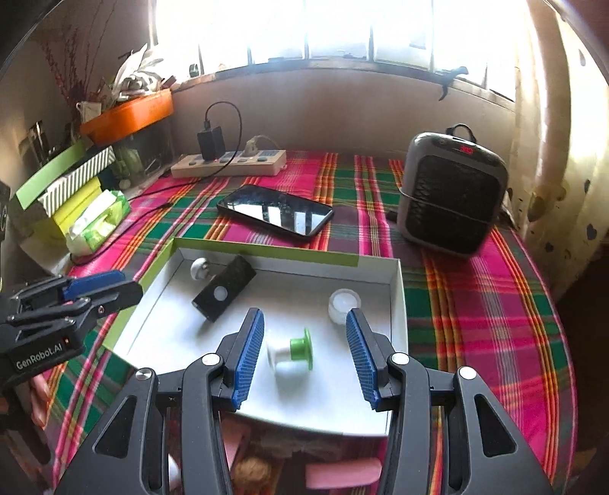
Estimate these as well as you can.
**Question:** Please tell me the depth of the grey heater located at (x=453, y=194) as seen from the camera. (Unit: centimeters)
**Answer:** The depth is 19.5 cm.

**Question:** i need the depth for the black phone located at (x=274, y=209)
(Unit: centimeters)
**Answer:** I'd estimate 30.9 cm.

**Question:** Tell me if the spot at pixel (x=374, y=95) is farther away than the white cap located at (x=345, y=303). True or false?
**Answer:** True.

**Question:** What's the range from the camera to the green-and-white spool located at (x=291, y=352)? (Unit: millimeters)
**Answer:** Maybe 152 mm.

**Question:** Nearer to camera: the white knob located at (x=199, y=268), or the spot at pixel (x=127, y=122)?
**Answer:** The white knob located at (x=199, y=268) is the nearer one.

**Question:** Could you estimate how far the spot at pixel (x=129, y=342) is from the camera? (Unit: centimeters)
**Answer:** It's about 17.0 cm away.

